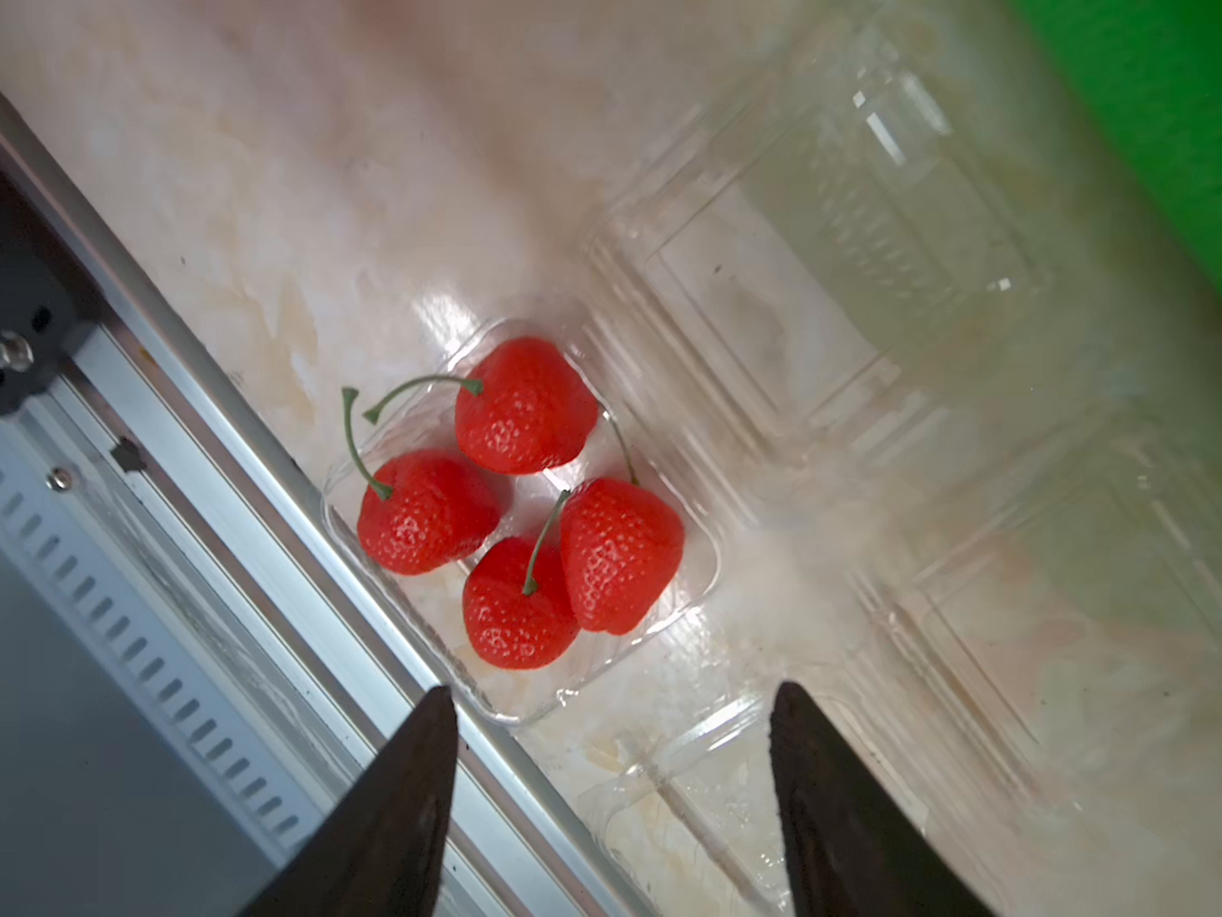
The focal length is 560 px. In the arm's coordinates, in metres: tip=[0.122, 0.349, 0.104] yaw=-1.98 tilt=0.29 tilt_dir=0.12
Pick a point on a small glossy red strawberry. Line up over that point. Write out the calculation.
Small glossy red strawberry: pixel (623, 533)
Going straight down, the gripper lands at: (639, 548)
Offset right in the picture ≈ -0.005 m
Offset up in the picture ≈ 0.003 m
Picture right, in the arm's axes = (cos(yaw), sin(yaw)) = (cos(-1.98), sin(-1.98)) = (-0.398, -0.917)
Picture up, in the arm's axes = (-sin(yaw), cos(yaw)) = (0.917, -0.398)
Move = offset right × picture right + offset up × picture up = -0.005 × (-0.398, -0.917) + 0.003 × (0.917, -0.398) = (0.005, 0.003) m
Goal = tip + move = (0.122, 0.349) + (0.005, 0.003) = (0.127, 0.352) m
Distance to move = √(0.005² + 0.003²) = 0.006 m
Lined up to begin with (within 0.02 m)? 0.006 < 0.02, so yes
